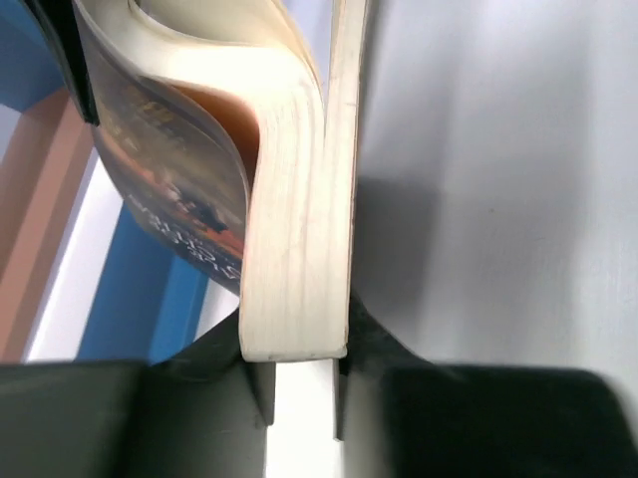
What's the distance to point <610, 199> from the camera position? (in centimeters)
roughly 19.7 cm

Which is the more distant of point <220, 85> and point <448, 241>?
point <448, 241>

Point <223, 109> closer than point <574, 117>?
yep

